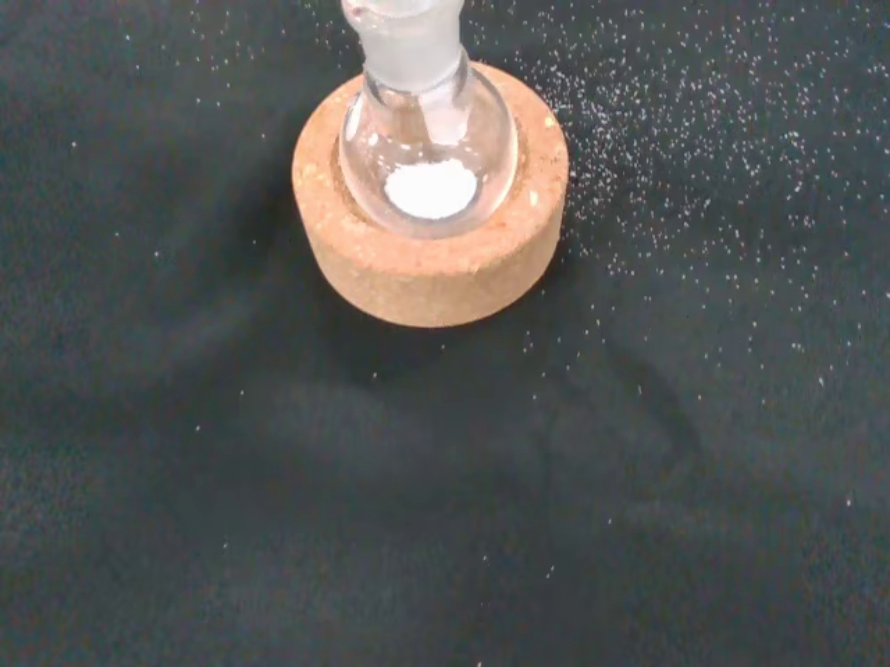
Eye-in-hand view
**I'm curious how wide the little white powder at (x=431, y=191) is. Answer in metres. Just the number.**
0.015

